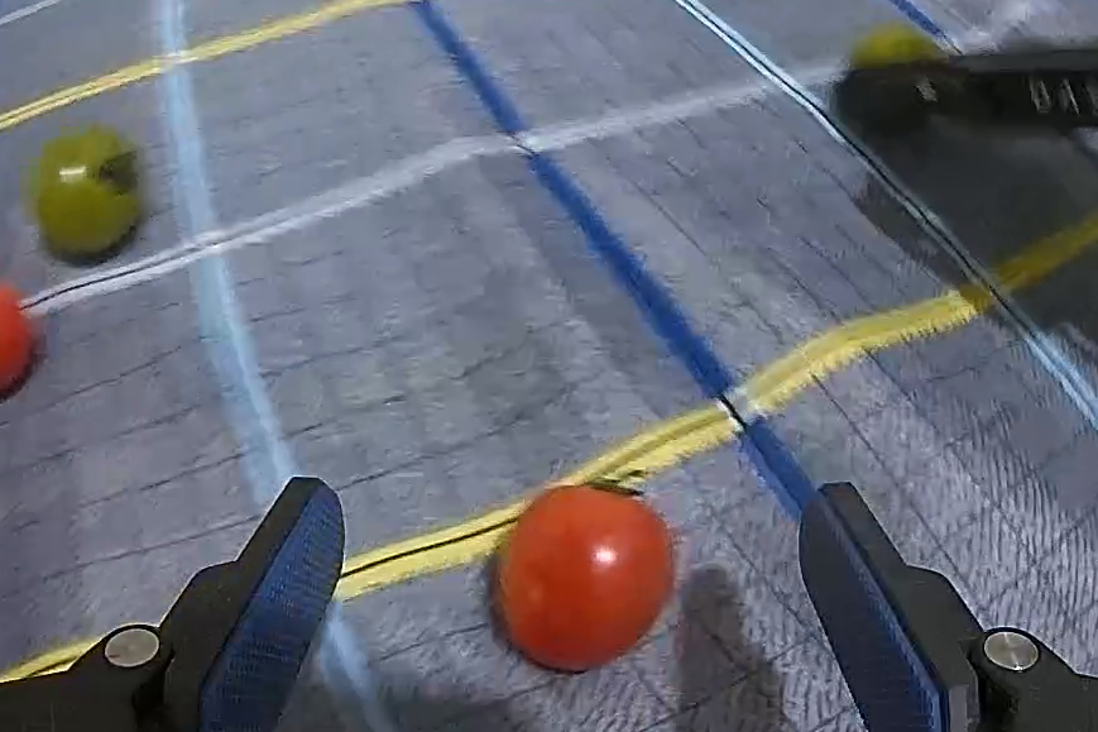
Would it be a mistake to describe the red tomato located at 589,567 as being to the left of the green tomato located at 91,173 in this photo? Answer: Yes.
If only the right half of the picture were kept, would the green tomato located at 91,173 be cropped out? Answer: Yes.
